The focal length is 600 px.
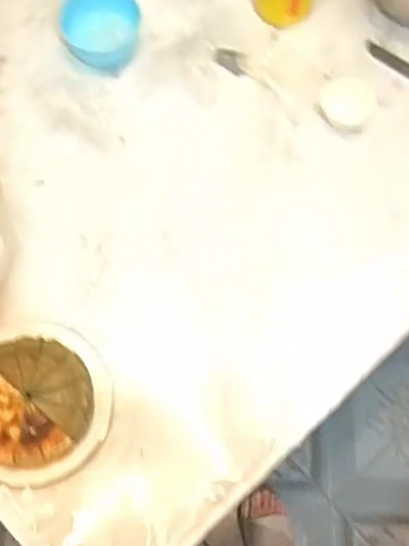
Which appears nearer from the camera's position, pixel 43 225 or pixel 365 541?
pixel 43 225

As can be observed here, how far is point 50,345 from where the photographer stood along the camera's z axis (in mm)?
707

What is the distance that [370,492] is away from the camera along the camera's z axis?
1.452 m

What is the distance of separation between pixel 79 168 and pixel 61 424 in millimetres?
367

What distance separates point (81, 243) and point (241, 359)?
0.871 feet

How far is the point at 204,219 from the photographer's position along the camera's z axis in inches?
32.74

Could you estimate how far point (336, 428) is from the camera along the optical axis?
150.2cm

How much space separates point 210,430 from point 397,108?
53.7 cm

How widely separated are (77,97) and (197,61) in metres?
0.180

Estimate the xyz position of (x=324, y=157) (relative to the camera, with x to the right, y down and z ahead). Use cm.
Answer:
(16.5, -15.4, 89.3)

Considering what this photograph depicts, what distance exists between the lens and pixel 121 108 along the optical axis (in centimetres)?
87.9

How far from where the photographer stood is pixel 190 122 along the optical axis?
0.890 metres

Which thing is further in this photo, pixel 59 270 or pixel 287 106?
pixel 287 106

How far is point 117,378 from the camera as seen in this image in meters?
0.738

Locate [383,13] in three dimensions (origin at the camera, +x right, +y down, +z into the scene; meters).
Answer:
(0.265, -0.378, 0.997)

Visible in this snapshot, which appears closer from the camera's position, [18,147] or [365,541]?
[18,147]

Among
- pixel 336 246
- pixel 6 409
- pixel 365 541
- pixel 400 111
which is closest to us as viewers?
pixel 6 409

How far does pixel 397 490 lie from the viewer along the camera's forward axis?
4.799 ft

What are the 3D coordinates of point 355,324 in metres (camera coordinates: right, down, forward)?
(0.192, 0.069, 0.786)

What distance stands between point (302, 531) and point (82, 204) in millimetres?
988

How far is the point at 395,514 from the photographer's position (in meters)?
1.441

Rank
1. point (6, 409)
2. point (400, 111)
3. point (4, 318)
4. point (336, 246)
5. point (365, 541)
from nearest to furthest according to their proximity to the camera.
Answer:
point (6, 409)
point (4, 318)
point (336, 246)
point (400, 111)
point (365, 541)
